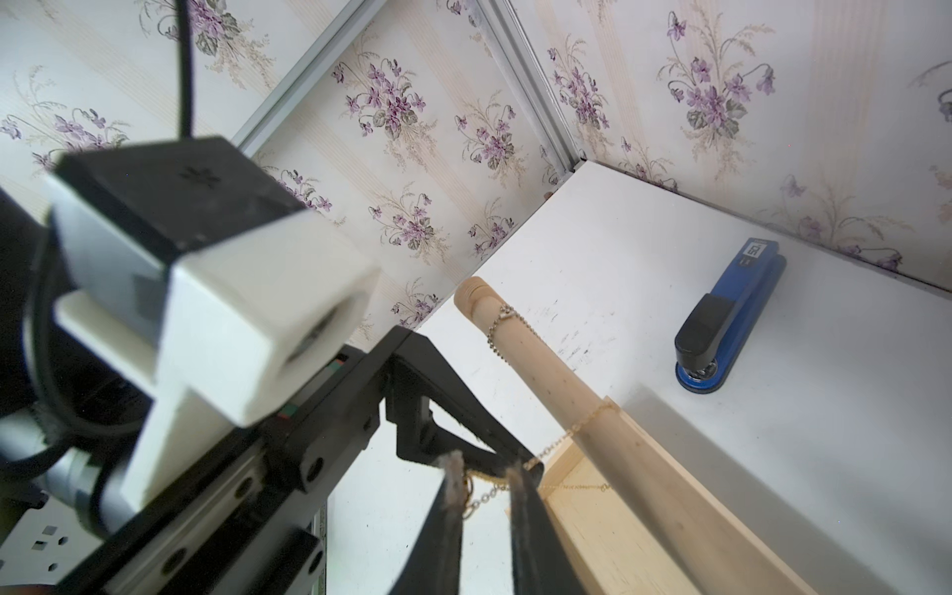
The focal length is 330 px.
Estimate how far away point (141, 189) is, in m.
0.05
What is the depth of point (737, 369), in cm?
31.3
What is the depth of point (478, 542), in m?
0.37
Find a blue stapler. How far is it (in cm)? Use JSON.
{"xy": [712, 335], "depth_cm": 28.9}
